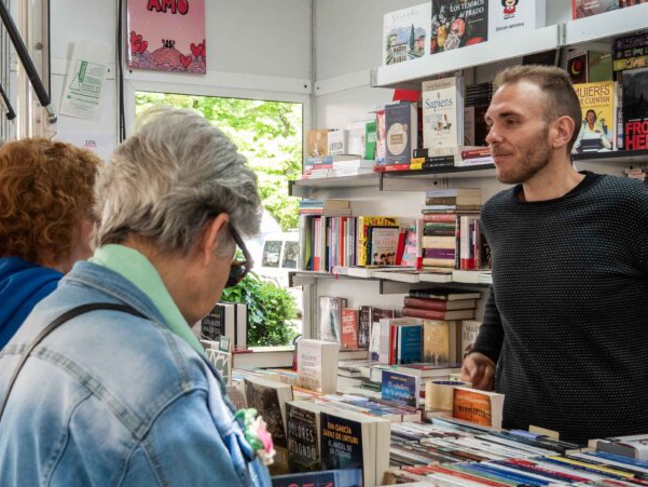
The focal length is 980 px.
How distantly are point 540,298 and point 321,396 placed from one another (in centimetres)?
71

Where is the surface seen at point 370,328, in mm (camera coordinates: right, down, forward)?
(291, 536, 6145)

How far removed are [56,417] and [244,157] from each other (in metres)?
0.44

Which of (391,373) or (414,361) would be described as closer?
(391,373)

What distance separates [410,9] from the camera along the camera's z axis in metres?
5.34

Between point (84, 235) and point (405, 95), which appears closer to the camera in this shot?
point (84, 235)

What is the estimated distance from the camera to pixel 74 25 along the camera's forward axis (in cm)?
655

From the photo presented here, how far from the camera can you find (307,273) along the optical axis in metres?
6.33

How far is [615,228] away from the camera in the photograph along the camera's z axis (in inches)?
107

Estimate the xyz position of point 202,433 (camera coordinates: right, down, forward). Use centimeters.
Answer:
(-13, 21, 107)

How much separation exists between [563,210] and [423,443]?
0.96m

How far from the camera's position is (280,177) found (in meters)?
11.7

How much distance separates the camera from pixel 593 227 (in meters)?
2.75

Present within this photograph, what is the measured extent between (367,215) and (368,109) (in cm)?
80

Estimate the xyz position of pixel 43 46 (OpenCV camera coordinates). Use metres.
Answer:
(-0.91, -0.63, 3.16)

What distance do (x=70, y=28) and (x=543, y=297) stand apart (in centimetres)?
470

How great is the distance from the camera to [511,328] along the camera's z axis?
291 centimetres

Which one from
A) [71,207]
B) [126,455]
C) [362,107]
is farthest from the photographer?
[362,107]

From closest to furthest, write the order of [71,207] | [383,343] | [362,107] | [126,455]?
[126,455] → [71,207] → [383,343] → [362,107]

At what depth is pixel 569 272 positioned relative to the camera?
9.01 ft

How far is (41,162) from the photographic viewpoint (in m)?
1.81

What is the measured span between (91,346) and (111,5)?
597cm

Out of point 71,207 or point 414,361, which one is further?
point 414,361
